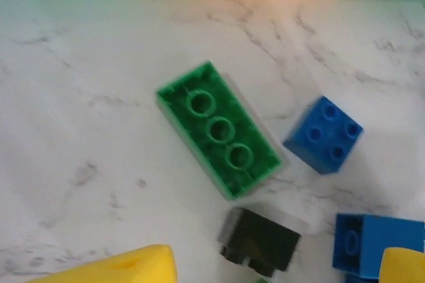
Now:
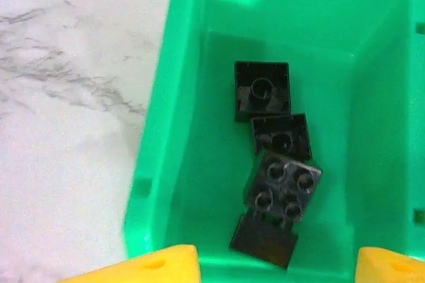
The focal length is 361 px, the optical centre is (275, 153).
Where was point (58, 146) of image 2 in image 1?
out of view
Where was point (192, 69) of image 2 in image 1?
out of view
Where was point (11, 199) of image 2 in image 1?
out of view
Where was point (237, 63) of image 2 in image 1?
out of view
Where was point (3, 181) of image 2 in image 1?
out of view
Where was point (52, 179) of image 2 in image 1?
out of view
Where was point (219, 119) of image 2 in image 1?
out of view
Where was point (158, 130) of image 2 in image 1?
out of view
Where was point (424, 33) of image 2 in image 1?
out of view
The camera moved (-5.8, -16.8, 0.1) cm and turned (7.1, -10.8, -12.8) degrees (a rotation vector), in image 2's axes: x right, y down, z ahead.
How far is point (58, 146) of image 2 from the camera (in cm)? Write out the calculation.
Same point in image 1: out of view, so can't triangulate
Depth by eye ≈ 20.7 cm
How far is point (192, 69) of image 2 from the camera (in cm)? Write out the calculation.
Same point in image 1: out of view, so can't triangulate
Depth by eye ≈ 18.1 cm
